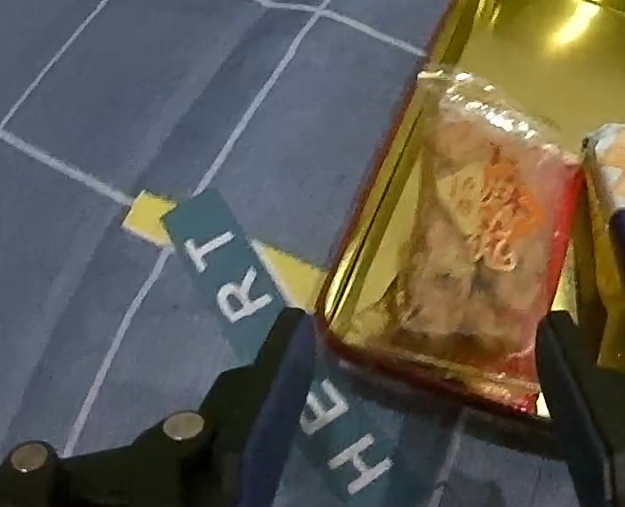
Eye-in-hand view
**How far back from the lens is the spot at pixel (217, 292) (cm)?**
20.2 cm or so.

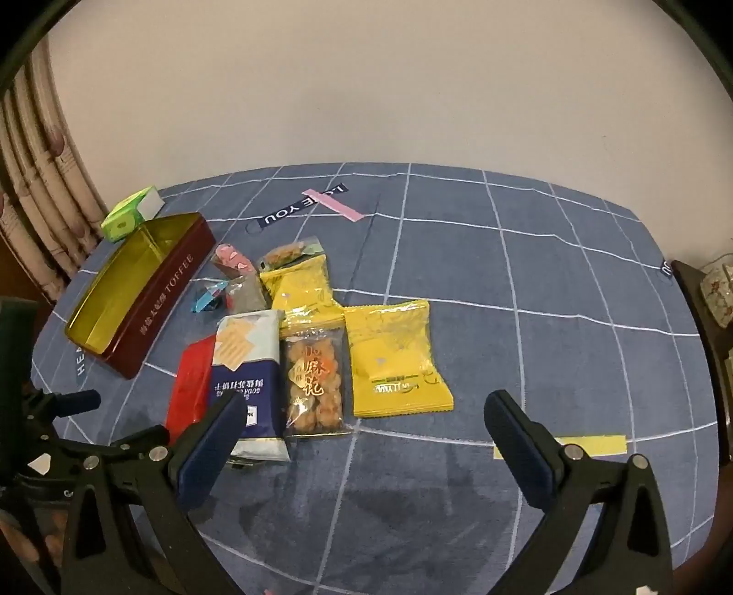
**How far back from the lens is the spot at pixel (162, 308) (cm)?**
27.3 cm or so.

